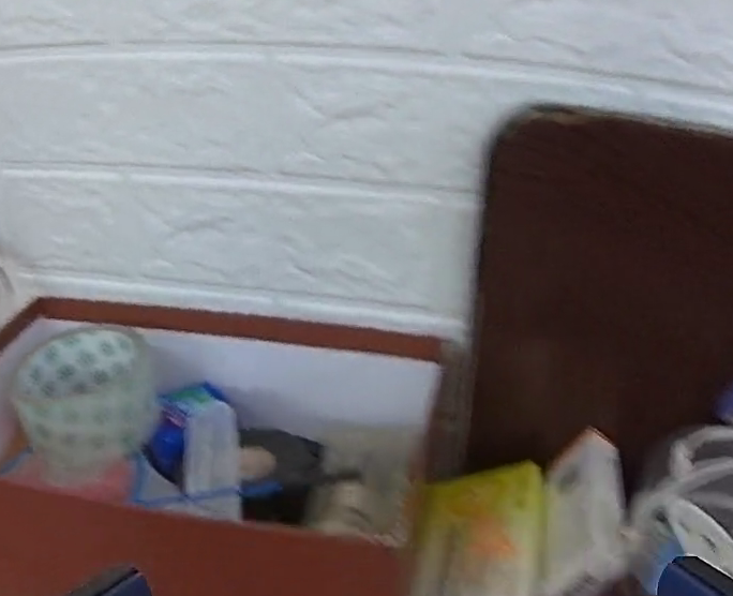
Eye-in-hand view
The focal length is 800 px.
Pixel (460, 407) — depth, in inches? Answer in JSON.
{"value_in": 19}
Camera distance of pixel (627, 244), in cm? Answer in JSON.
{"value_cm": 41}
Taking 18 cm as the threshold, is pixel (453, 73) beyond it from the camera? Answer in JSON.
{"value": true}
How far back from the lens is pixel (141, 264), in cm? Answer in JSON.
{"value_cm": 50}
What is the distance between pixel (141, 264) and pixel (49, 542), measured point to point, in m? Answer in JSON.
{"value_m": 0.20}
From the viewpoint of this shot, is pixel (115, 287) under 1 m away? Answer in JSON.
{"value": true}
